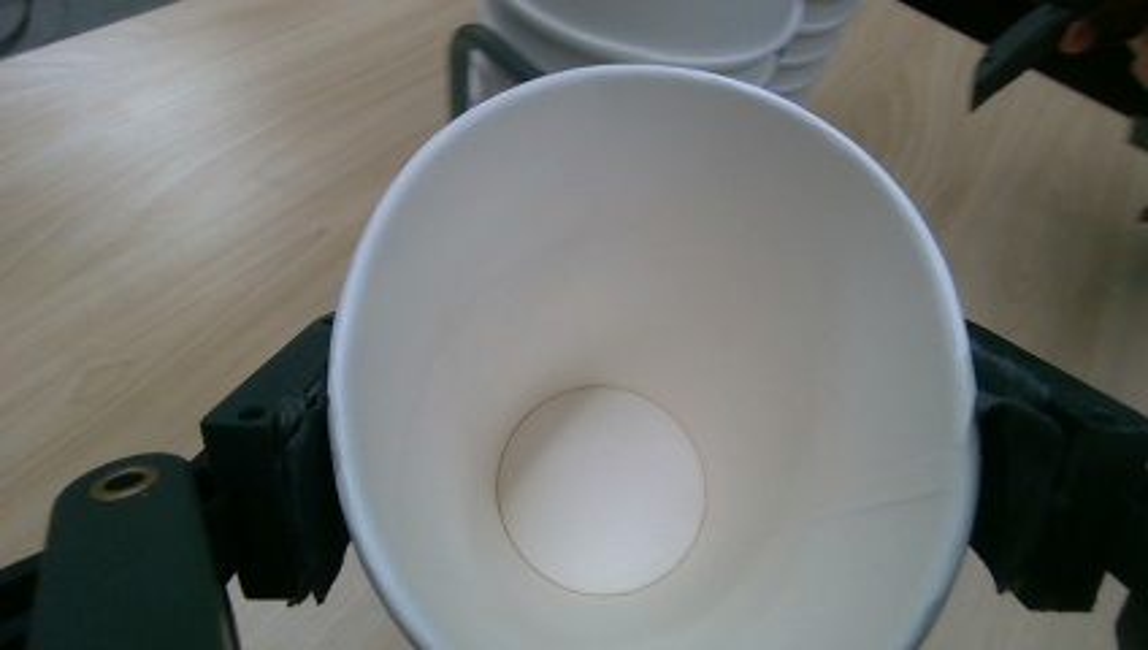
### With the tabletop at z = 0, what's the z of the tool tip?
The tips are 0.122 m up.

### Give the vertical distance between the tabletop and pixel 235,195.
It's 0.000 m up.

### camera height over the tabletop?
The camera is at 0.213 m.

